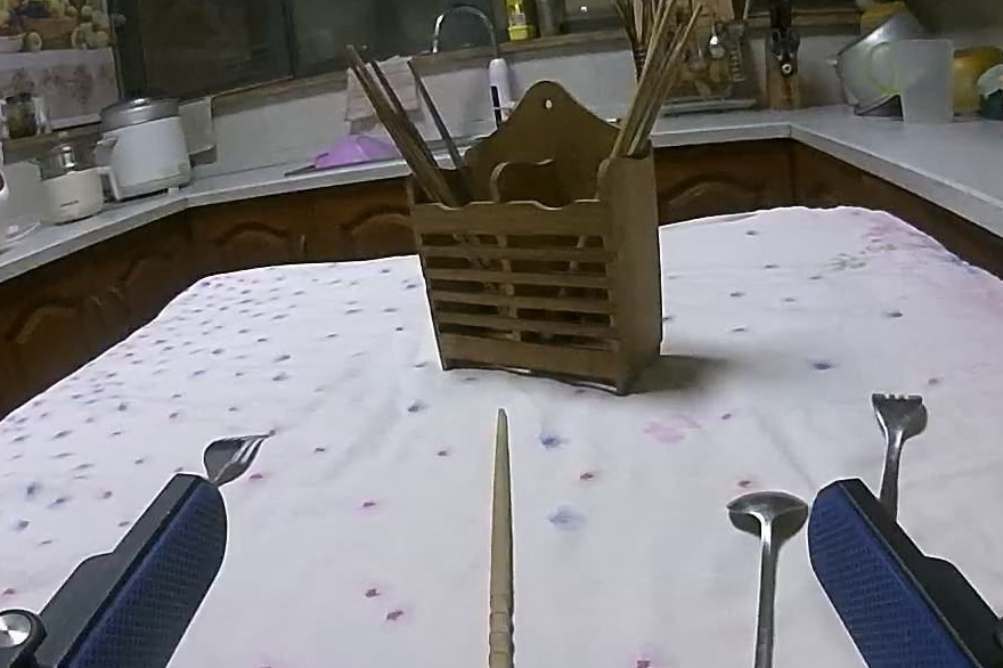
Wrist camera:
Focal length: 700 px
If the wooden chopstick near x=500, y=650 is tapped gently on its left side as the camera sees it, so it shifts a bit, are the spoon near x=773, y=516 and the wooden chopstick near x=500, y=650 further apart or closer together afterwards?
Closer together
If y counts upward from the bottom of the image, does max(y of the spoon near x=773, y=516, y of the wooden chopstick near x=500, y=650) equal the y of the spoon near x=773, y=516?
Yes
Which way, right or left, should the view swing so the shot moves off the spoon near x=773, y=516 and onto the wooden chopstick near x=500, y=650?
Left
